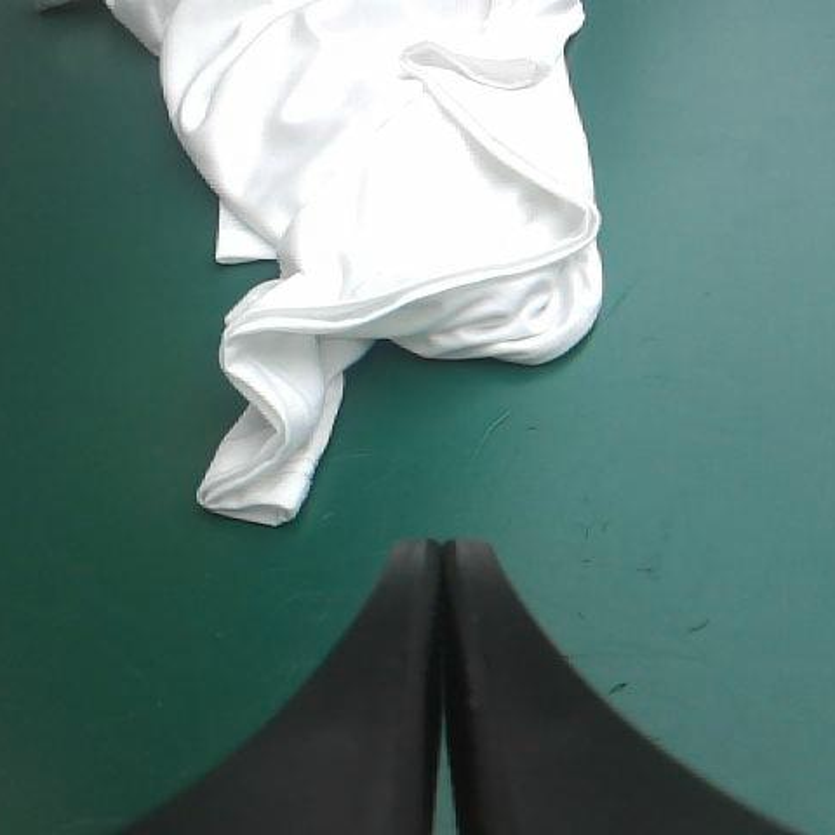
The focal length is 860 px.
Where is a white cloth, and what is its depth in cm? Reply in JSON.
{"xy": [387, 146], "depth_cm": 45.0}
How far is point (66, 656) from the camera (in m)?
0.27
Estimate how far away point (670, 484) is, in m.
0.31
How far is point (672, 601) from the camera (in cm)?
27.6
